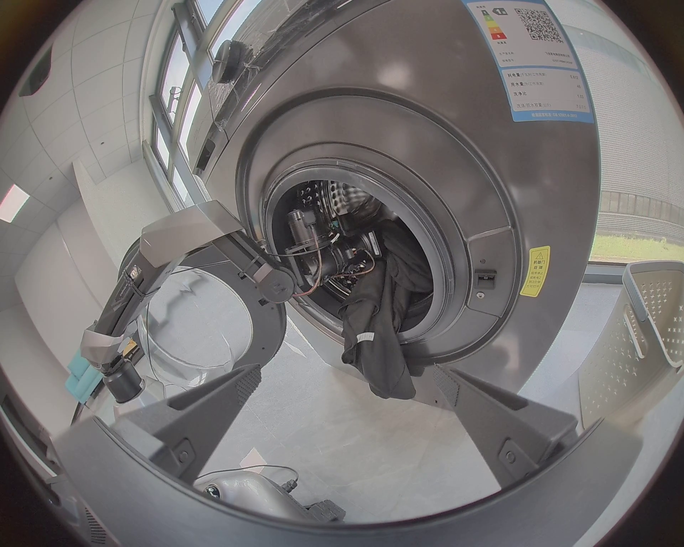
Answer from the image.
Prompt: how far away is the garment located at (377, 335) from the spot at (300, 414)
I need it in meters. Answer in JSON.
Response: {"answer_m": 0.489}

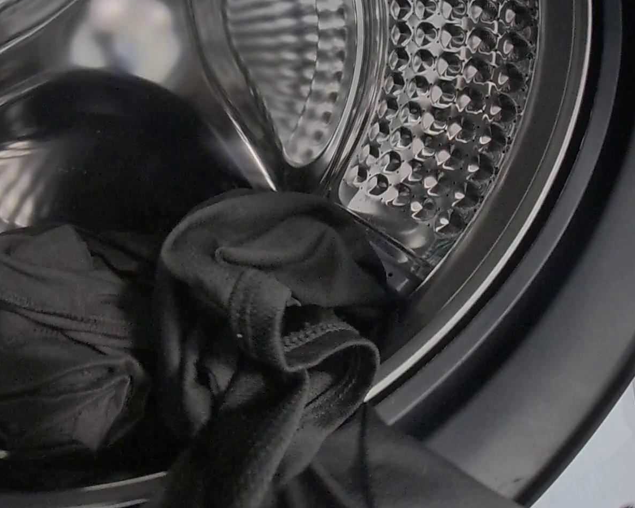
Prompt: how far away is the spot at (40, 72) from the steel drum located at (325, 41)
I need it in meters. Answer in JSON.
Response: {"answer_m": 0.257}

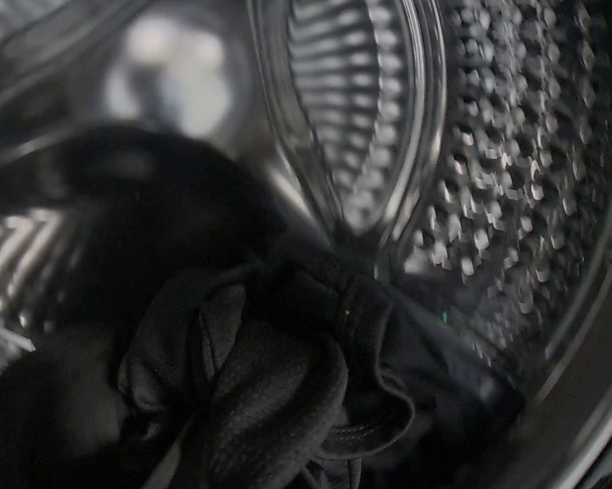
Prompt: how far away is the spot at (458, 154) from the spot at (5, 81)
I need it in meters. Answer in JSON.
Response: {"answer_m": 0.339}

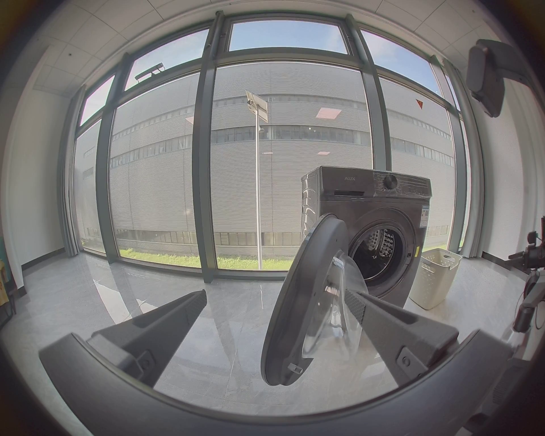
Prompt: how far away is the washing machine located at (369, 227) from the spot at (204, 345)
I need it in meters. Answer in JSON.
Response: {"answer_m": 0.954}

